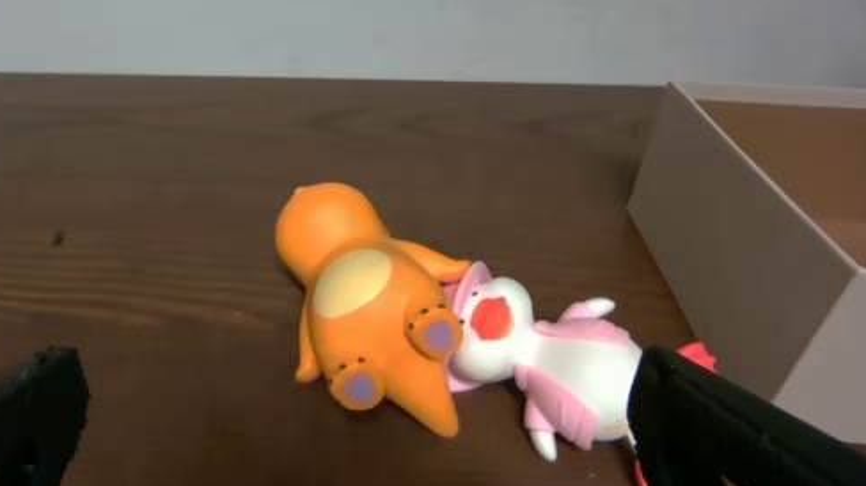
<question>Distance from the end of the fingers to the orange toy, please. Answer in cm.</question>
<answer>~15.4 cm</answer>
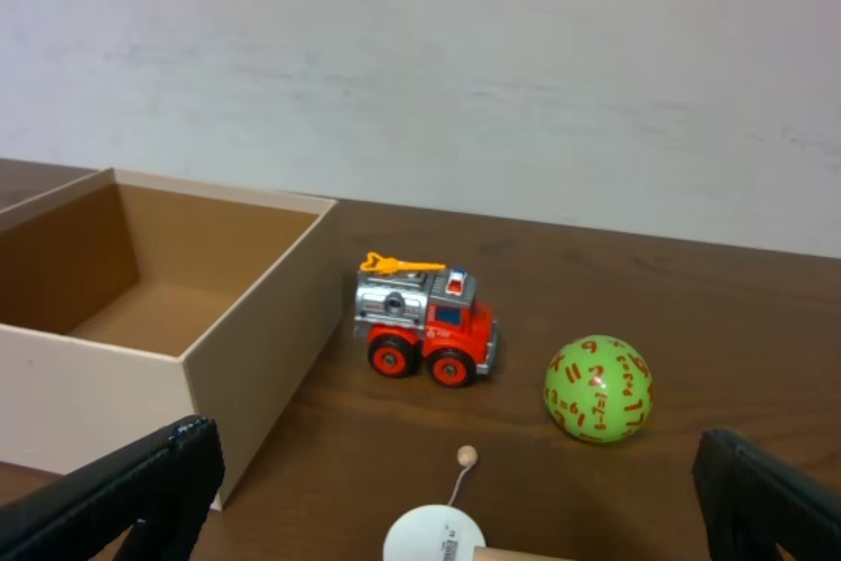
<question>Distance from the end of the fingers to the toy seen at (598,382), please. Answer in cm.</question>
<answer>~21.5 cm</answer>
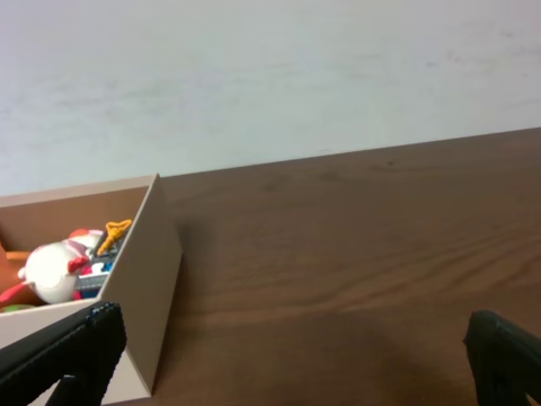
<question>Distance from the end of the fingers to the box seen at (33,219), please. Answer in cm.</question>
<answer>~39.3 cm</answer>
